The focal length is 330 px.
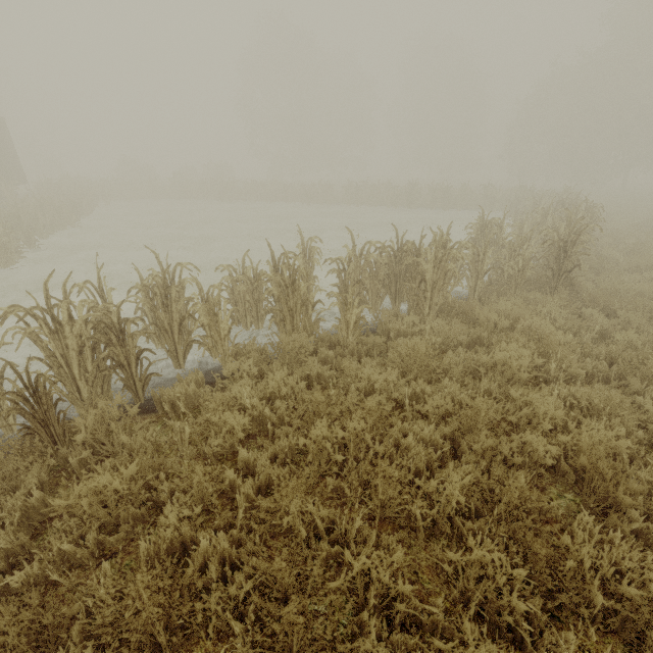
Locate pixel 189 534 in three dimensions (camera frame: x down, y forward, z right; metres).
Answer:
(1.76, 2.77, -1.16)

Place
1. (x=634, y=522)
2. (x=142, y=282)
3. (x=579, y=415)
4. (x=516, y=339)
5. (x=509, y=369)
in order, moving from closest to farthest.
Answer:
(x=634, y=522), (x=579, y=415), (x=509, y=369), (x=142, y=282), (x=516, y=339)

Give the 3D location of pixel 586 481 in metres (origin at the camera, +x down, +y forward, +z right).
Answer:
(1.51, 3.19, 2.54)

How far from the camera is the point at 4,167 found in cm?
1858

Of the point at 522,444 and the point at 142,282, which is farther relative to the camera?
the point at 142,282

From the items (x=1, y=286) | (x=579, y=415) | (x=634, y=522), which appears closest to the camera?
(x=634, y=522)

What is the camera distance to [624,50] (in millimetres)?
26812

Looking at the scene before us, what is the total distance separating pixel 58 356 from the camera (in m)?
4.11

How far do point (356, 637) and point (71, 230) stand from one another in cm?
2279

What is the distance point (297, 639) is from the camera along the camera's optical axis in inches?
86.3

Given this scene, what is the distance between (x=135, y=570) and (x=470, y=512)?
10.2ft

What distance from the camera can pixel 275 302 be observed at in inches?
234

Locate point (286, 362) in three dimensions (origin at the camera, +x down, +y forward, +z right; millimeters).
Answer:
(579, 5215, -644)

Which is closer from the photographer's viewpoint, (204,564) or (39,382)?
(204,564)

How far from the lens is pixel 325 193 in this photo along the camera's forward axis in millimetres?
26719

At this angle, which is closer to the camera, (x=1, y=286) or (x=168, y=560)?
(x=168, y=560)

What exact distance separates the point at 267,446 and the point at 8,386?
4.95 meters
